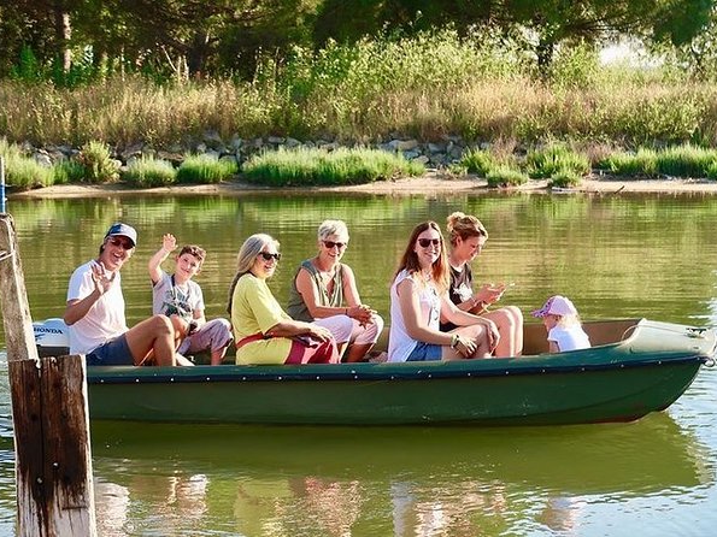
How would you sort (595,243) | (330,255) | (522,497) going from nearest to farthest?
(522,497) → (330,255) → (595,243)

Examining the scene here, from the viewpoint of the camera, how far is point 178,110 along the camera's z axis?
39.7 metres

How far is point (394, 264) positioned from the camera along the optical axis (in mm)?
22713

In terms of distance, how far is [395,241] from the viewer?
25.5 m

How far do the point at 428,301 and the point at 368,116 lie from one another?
27.6m

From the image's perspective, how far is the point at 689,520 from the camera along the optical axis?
10.2 metres

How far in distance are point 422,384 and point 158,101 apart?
92.7 ft

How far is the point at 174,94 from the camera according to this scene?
4047cm

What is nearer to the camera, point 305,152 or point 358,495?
point 358,495

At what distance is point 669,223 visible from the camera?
92.3ft

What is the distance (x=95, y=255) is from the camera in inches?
948

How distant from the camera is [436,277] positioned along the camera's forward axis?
40.5 feet

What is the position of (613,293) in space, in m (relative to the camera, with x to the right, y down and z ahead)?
(2.13, 0.21, 19.44)

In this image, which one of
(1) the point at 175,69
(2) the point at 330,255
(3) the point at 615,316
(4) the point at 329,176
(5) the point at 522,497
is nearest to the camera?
(5) the point at 522,497

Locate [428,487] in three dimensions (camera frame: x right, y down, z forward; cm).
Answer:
(33, 104, 1112)

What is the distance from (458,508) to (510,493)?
49cm

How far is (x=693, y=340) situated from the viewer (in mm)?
12202

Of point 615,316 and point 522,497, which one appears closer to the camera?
point 522,497

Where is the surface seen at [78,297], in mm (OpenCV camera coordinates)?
(-1453, 153, 12116)

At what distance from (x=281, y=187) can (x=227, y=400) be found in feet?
79.9

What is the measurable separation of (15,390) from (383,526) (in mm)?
2423

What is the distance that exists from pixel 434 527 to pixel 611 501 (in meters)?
1.07

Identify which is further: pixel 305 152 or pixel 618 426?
pixel 305 152
